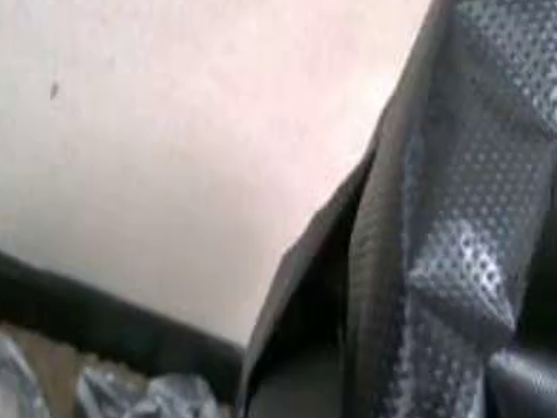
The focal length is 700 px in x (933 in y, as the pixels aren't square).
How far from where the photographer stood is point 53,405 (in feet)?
1.576

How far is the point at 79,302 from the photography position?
1.618 ft

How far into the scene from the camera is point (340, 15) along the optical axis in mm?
372

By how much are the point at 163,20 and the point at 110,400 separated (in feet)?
0.739

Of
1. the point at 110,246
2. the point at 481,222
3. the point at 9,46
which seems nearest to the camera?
the point at 481,222

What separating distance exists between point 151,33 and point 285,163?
0.322ft

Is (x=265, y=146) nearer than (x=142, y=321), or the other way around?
(x=265, y=146)

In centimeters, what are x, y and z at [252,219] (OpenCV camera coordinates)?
(-1.7, 0.6, 45.2)

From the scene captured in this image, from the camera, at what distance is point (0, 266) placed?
47.3 centimetres

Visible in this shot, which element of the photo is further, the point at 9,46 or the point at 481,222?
the point at 9,46

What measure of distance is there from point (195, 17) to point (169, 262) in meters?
0.145

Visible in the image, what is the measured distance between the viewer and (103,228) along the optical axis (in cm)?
45.8

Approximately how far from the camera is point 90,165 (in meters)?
0.429

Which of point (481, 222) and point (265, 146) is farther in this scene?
point (265, 146)

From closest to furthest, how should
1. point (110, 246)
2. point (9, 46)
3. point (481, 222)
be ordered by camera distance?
1. point (481, 222)
2. point (9, 46)
3. point (110, 246)

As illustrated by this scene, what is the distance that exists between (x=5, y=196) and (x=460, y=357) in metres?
0.402

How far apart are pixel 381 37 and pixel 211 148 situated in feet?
0.365

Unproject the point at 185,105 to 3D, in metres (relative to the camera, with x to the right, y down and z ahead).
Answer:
(-0.053, -0.043, 0.405)

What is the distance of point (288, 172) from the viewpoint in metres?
0.430

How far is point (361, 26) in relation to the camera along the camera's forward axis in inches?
14.75

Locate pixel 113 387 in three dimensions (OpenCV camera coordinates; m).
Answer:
(-0.122, 0.098, 0.507)

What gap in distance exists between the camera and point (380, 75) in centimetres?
39.1

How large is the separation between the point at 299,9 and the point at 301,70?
2.9 cm
